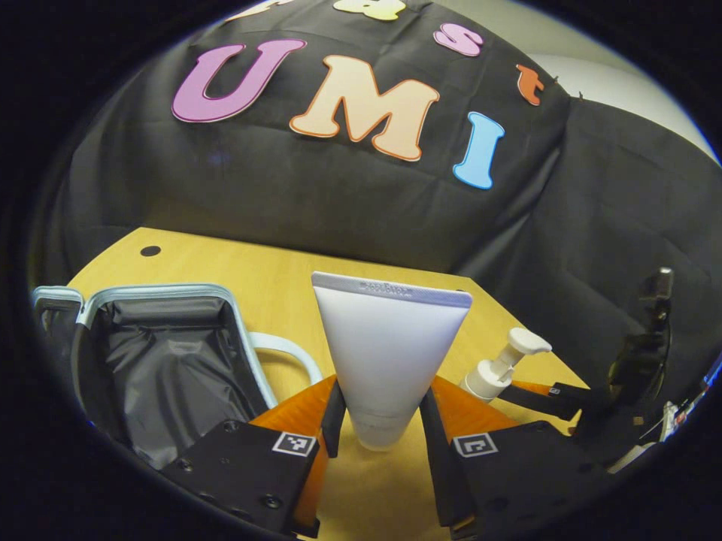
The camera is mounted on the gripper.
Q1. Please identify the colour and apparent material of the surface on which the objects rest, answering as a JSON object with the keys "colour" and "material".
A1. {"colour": "light yellowish brown", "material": "wood or wood-effect"}

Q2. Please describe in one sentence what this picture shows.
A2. A gripper with orange and black fingers holds a white squeeze tube above a table, with an open dark bag to the left, a white pump dispenser to the right, and colourful letters on a black curtain behind.

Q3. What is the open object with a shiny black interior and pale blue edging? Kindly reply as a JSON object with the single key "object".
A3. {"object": "bag or pouch"}

Q4. between the point at (425, 386) and the point at (390, 313) which is further from camera
Use a full sentence.
A4. Of the point at (425, 386) and the point at (390, 313), the more distant from the viewpoint is the point at (425, 386).

Q5. What's the distance from my viewpoint to the point at (513, 426)? Use a full sentence.
A5. The estimated depth of the point at (513, 426) from the camera is 6.4 centimetres.

